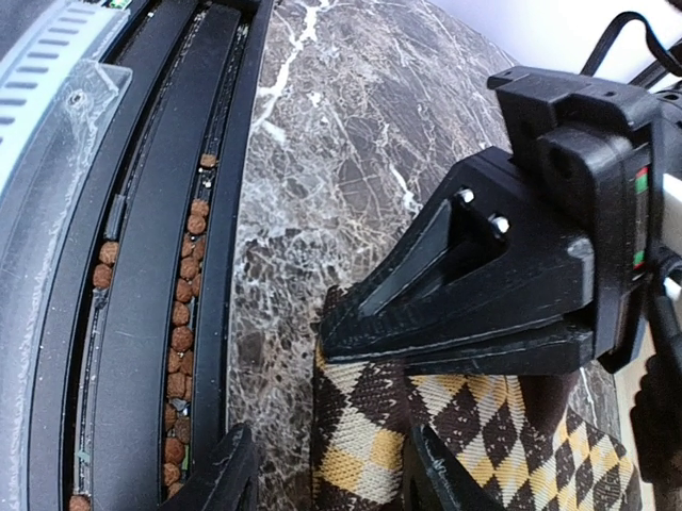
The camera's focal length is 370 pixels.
Between the spot at pixel 422,30 and the spot at pixel 599,238, what's closest to the camera?
(a) the spot at pixel 599,238 (b) the spot at pixel 422,30
Answer:
a
Is the spot at pixel 499,322 or the spot at pixel 263,309 the nearer one?
(a) the spot at pixel 263,309 (b) the spot at pixel 499,322
Answer:
b
Estimate how far the spot at pixel 263,309 lies from the spot at pixel 599,238 in the physical scene.
(a) 10 centimetres (b) 18 centimetres (c) 31 centimetres
Answer:
a
What is the depth value of the spot at pixel 599,439?
(a) 35 centimetres (b) 17 centimetres
Answer:
b
Tell me the distance from the camera to the spot at pixel 159,475.
(a) 8 centimetres (b) 4 centimetres (c) 17 centimetres
Answer:
a
The spot at pixel 499,322 to the spot at pixel 422,30, how far?
(a) 35 centimetres (b) 68 centimetres
Answer:
a
What's the camera's distance to the spot at pixel 563,122?
(a) 7 centimetres (b) 2 centimetres (c) 4 centimetres
Answer:
a
